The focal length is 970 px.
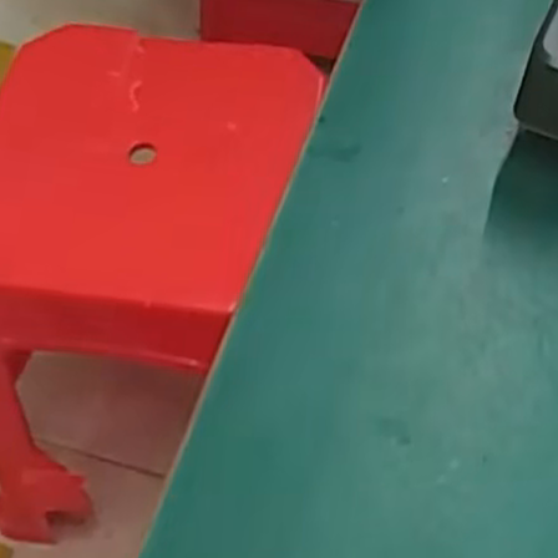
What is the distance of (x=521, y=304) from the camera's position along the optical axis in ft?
1.42

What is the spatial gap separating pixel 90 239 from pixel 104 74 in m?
0.17

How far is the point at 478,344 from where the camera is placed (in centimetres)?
42.3

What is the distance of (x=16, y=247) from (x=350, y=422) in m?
0.47

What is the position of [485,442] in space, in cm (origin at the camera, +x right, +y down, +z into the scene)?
(8.4, 6.6, 39.9)

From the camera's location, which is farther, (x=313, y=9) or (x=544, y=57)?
(x=313, y=9)

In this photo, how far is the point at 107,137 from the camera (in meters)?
0.85

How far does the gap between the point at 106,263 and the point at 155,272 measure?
0.04 metres

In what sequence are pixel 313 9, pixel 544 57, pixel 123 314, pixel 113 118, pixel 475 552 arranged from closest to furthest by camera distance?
pixel 475 552
pixel 544 57
pixel 123 314
pixel 113 118
pixel 313 9

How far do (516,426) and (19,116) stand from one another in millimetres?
595

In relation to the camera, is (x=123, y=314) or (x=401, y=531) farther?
(x=123, y=314)

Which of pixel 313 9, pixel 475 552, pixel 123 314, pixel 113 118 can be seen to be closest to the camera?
pixel 475 552

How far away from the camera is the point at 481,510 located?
15.10 inches

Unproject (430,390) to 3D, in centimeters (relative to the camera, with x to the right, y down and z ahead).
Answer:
(6.4, 4.6, 41.0)

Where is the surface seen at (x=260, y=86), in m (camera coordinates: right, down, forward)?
(-0.016, -0.172, 0.856)

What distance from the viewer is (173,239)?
800mm

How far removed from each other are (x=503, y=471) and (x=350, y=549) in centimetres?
7.0

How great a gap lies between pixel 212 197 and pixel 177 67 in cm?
13.7

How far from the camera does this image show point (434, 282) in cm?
43.8

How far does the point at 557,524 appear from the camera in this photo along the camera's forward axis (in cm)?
38.0

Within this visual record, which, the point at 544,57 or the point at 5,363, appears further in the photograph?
the point at 5,363

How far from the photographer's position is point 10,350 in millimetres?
829

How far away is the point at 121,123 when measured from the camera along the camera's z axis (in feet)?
2.81
